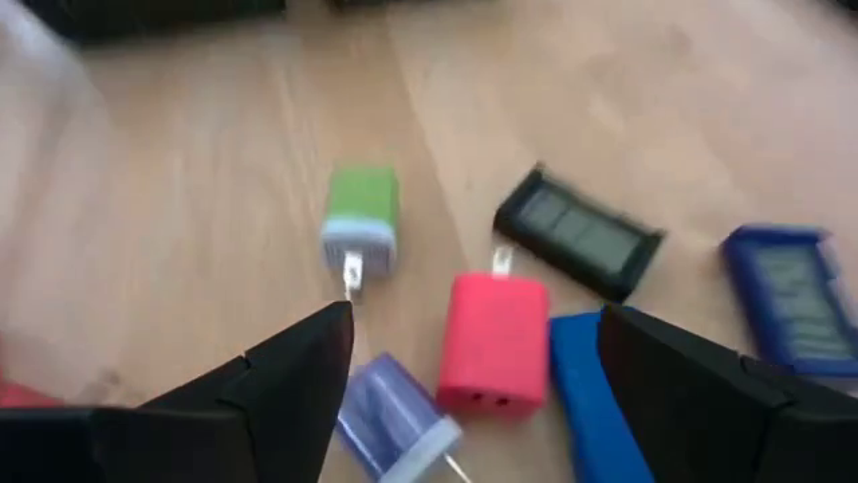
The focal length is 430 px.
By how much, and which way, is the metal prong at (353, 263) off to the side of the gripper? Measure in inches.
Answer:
Approximately 1.5in left.
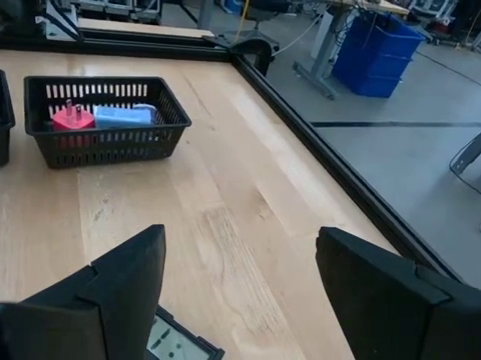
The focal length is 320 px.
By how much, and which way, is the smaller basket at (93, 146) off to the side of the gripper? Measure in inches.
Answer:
Approximately 4.8in left.
